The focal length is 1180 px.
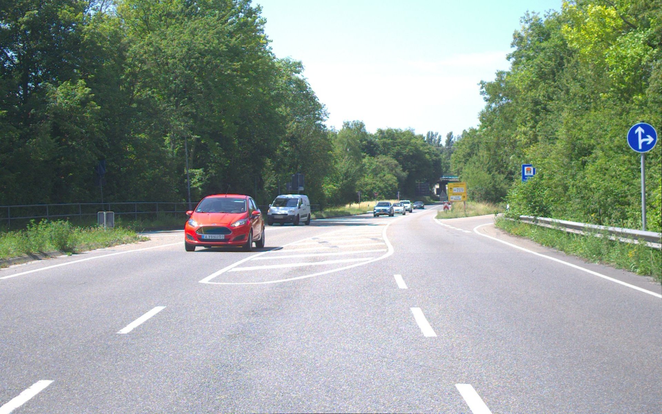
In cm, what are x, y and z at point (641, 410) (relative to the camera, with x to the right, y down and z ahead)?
(217, 143, 819)

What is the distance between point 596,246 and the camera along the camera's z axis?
25.5 m

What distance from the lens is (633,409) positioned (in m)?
8.17

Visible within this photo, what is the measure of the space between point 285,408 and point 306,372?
154 centimetres

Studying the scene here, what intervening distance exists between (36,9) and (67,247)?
103 ft

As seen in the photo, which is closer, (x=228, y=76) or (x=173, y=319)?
(x=173, y=319)

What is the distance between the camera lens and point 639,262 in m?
21.7

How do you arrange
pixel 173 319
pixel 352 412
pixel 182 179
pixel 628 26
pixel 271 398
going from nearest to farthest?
1. pixel 352 412
2. pixel 271 398
3. pixel 173 319
4. pixel 628 26
5. pixel 182 179

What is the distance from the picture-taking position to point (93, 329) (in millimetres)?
12539

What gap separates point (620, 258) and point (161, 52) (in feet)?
148

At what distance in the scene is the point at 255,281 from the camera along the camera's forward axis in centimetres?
1914

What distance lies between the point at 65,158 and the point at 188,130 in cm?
1006

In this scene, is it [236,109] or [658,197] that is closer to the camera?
[658,197]

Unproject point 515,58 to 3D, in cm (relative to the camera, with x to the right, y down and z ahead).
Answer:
(994, -763, 6284)

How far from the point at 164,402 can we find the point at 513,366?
10.6ft

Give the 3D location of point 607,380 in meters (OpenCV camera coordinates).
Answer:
(2.22, 1.40, 9.41)

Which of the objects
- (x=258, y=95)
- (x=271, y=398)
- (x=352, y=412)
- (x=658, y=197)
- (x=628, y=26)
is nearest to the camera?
(x=352, y=412)

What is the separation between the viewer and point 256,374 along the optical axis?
9582 mm

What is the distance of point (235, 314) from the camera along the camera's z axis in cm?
1408

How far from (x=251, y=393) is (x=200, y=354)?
2063 mm

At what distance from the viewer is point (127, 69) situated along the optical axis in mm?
63498

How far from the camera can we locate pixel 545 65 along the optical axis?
55718 mm
